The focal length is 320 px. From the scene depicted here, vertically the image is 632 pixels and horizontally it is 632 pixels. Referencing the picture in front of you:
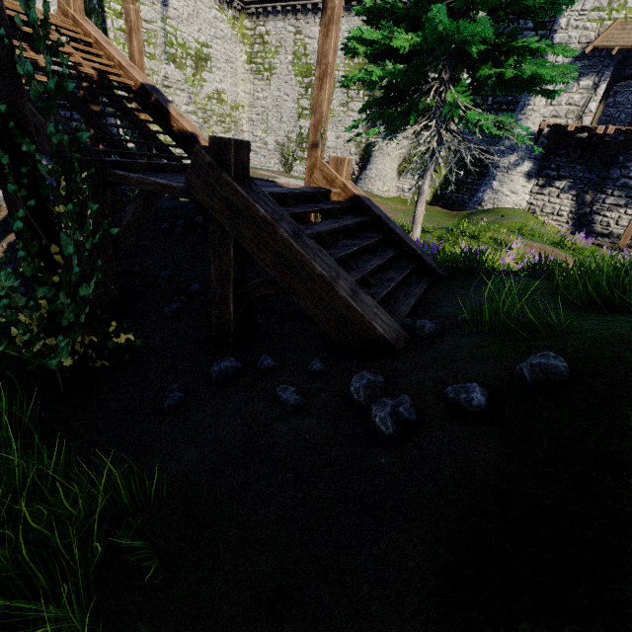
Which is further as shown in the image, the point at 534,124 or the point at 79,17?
the point at 534,124

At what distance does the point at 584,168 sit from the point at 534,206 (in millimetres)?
3158

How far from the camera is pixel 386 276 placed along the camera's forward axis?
4.82m

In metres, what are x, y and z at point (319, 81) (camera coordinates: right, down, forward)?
(0.07, -5.02, 6.76)

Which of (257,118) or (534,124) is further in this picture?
(257,118)

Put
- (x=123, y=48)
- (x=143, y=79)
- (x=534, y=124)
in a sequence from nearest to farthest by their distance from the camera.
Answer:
1. (x=143, y=79)
2. (x=123, y=48)
3. (x=534, y=124)

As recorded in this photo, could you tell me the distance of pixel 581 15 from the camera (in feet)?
56.8

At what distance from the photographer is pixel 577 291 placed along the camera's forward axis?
334 centimetres

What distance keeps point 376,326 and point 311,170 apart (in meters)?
5.64

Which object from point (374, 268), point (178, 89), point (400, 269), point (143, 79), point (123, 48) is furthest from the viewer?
point (178, 89)

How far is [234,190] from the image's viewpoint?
346 centimetres

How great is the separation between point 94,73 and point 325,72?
492 centimetres

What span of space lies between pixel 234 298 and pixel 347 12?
31787 mm

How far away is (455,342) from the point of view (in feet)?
9.77

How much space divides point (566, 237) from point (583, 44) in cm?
1205

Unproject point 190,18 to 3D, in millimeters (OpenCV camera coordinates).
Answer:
(-9849, -23290, 24719)

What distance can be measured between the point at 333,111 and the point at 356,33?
953 inches

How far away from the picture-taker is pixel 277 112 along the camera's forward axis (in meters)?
30.4

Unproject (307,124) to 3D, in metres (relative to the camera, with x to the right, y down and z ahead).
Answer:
(-0.78, -17.82, 29.47)

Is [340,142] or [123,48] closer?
[123,48]

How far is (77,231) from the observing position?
3.40 metres

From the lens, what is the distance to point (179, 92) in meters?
16.5

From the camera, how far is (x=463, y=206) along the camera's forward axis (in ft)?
84.3
